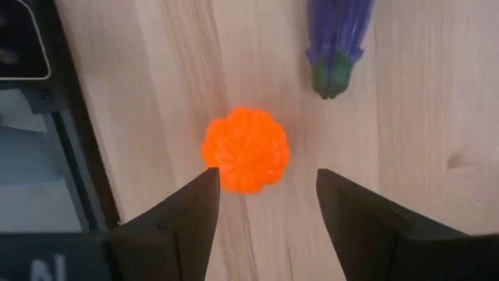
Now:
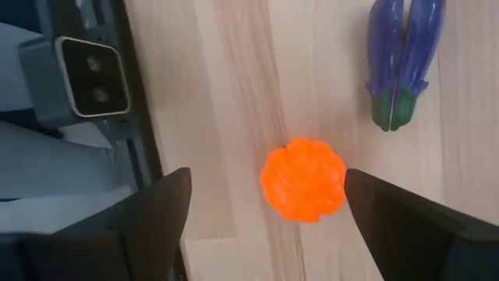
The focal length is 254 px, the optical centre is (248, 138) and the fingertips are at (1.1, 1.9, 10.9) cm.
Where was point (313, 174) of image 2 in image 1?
[253, 144]
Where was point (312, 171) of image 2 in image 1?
[252, 140]
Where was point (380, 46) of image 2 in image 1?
[318, 11]
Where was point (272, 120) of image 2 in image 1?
[213, 89]
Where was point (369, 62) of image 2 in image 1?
[309, 29]
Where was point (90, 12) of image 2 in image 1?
out of view
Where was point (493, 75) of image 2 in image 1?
[422, 45]
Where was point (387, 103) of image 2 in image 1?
[324, 70]
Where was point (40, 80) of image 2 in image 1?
out of view
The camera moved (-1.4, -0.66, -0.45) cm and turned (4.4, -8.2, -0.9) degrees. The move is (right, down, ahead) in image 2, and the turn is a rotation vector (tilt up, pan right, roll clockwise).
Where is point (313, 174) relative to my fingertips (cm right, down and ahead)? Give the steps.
In image 1: (253, 144)
Lens distortion: small
Without the rotation = (253, 144) rotated by (-4.4, 8.2, 0.9) degrees = (290, 164)
Disparity in x = 290 - 313 = -23 px
Pixels from centre = 290 - 248 = 42 px
Depth = (focal length × move right - pixels from centre × move ahead) / disparity = (254 × (-1.4) - 42 × (-0.45)) / (-23) = (-355.6 - (-18.9)) / (-23) = -336.7 / (-23) = 14.6 cm
Right of the camera = (x - centre x) × depth / focal length = (313 - 248) × 14.6 / 254 = 3.7 cm
Down from the camera = (y - centre y) × depth / focal length = (174 - 138) × 14.6 / 254 = 2.1 cm
From the fingertips = (right, down, depth) - fingertips = (3.7, 2.1, 14.6) - (1.1, 1.9, 10.9) = (2.6, 0.2, 3.7) cm
Would the fingertips close on that exact spot? no
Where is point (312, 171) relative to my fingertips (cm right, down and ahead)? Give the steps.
In image 1: (252, 140)
Lens distortion: small
Without the rotation = (252, 140) rotated by (-4.4, 8.2, 0.9) degrees = (289, 160)
Disparity in x = 289 - 312 = -23 px
Pixels from centre = 289 - 248 = 41 px
Depth = (focal length × move right - pixels from centre × move ahead) / disparity = (254 × (-1.4) - 41 × (-0.45)) / (-23) = (-355.6 - (-18.45)) / (-23) = -337.15 / (-23) = 14.7 cm
Right of the camera = (x - centre x) × depth / focal length = (312 - 248) × 14.7 / 254 = 3.7 cm
Down from the camera = (y - centre y) × depth / focal length = (171 - 138) × 14.7 / 254 = 1.9 cm
From the fingertips = (right, down, depth) - fingertips = (3.7, 1.9, 14.7) - (1.1, 1.9, 10.9) = (2.6, 0.0, 3.8) cm
Would the fingertips close on that exact spot? no
